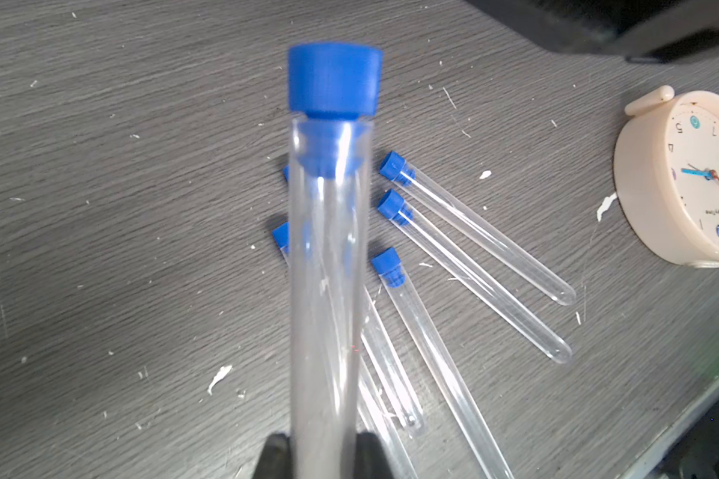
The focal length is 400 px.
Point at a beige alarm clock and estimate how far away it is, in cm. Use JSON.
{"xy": [695, 176], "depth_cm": 30.3}
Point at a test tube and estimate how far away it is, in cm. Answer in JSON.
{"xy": [398, 169], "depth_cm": 24.4}
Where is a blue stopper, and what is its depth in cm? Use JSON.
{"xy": [386, 264], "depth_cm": 23.2}
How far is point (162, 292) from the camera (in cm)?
20.4
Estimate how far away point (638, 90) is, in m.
0.347
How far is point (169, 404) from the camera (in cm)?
19.6
